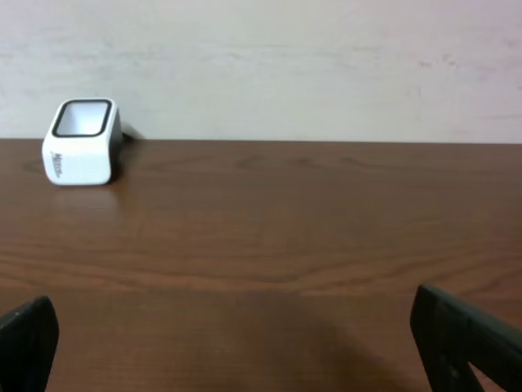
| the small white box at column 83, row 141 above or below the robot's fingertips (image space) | Above. |
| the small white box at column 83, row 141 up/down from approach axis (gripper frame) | 6 cm down. |
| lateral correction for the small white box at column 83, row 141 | Left. |
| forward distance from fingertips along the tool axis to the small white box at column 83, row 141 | 37 cm. |
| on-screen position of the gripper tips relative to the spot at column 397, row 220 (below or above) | Below. |
